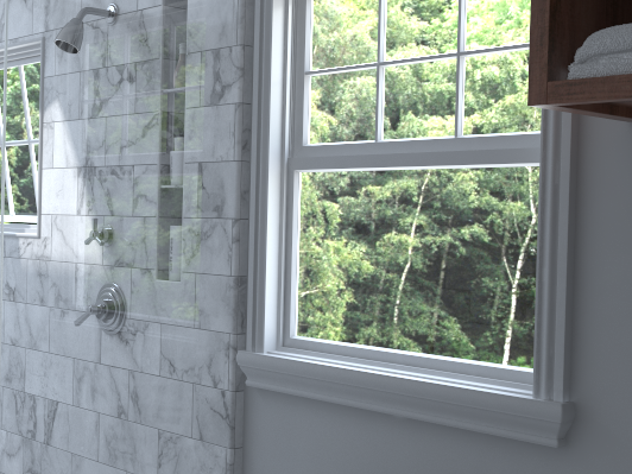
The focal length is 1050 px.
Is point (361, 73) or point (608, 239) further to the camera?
point (361, 73)

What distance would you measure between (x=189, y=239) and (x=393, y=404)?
3.54 metres

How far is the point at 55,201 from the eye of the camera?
5.97m

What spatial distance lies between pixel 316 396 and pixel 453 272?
12.0 m

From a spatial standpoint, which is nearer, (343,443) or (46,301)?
(343,443)

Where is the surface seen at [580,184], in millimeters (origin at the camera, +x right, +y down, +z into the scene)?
(547, -109, 2250)

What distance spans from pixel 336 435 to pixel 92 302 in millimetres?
3206

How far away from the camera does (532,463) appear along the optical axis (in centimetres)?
232

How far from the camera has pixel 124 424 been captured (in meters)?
5.38

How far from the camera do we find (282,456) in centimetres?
286

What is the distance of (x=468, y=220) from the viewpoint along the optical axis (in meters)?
14.6

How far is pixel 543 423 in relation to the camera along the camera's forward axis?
2.26m

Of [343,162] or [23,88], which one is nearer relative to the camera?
[343,162]

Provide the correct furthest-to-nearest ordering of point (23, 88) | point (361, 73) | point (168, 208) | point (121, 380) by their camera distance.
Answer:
point (361, 73) → point (23, 88) → point (168, 208) → point (121, 380)

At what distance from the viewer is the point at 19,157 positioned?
6.36 m

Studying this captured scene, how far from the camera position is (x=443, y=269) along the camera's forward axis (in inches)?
575

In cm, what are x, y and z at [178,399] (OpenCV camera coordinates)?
(-72, 86, 550)

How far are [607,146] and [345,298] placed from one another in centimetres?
1274

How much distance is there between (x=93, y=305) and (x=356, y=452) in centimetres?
314

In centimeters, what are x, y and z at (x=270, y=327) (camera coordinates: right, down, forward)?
(-13, 25, 290)

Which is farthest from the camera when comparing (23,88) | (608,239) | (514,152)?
(23,88)

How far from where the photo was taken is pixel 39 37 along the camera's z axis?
21.4 ft

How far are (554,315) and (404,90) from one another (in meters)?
13.3
